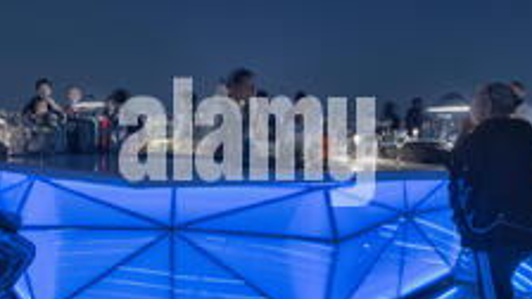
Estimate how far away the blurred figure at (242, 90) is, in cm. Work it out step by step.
Edges: (241, 67), (241, 107)
Real span ~ 29.4 cm
Span in the image = 107 - 67 = 40 px
Focal length ~ 500 px
Distance from the camera = focal length * real span / span in the image = 500 * 29.4 / 40 = 367.5 cm
